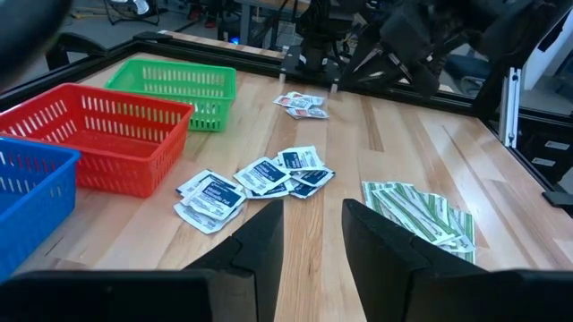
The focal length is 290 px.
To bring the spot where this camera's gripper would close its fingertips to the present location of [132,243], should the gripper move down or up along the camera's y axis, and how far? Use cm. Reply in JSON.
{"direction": "down", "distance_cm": 4.8}

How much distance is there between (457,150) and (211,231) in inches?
16.03

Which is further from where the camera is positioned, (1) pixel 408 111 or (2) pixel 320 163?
(1) pixel 408 111

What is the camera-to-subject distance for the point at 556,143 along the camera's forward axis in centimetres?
59.4

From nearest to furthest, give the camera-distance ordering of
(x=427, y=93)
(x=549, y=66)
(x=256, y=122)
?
(x=427, y=93), (x=256, y=122), (x=549, y=66)

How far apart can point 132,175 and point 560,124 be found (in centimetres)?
76.3

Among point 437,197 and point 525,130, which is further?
point 525,130

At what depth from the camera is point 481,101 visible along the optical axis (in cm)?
58.3

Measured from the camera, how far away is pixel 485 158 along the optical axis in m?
0.459

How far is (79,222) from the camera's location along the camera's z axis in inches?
9.83

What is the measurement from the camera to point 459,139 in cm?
50.2

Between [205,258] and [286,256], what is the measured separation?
0.665 feet

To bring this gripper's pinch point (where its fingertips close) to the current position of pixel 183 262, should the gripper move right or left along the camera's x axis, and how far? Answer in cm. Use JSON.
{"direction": "left", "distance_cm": 9.6}

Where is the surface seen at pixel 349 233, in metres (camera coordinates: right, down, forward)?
(0.020, 0.023, 0.096)

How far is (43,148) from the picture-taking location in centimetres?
23.4

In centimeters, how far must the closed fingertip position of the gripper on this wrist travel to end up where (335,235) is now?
18.4

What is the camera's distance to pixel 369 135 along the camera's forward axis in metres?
0.464

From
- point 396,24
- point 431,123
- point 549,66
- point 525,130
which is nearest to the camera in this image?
point 396,24

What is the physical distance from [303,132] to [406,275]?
0.382 meters

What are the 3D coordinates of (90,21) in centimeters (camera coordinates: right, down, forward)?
(-237.6, -171.9, 344.8)

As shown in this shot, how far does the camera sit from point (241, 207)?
0.963 feet

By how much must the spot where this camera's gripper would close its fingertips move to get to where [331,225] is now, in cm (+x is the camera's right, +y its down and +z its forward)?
(3.4, 4.4, 18.4)

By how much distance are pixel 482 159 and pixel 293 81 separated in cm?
36.7

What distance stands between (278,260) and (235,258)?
0.027 m

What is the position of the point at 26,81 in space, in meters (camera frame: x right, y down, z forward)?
(-0.367, -0.115, 0.402)

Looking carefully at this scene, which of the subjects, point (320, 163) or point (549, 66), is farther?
point (549, 66)

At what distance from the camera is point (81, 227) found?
246 millimetres
